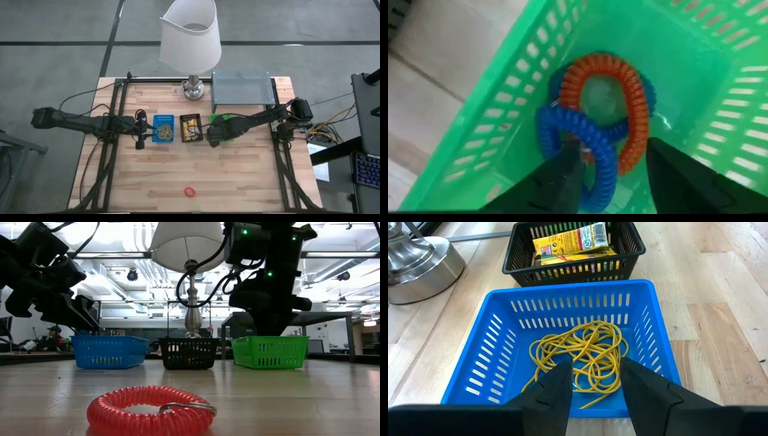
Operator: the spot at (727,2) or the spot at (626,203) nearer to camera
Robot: The spot at (727,2)
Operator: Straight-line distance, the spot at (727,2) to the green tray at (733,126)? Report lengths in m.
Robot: 0.059m
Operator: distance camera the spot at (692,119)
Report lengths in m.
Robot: 0.155m
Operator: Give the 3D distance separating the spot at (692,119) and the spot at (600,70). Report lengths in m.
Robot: 0.061m
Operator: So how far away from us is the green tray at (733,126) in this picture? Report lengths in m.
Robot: 0.135m
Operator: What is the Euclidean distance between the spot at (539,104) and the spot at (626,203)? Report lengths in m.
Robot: 0.072m
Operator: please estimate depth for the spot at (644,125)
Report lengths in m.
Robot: 0.138m
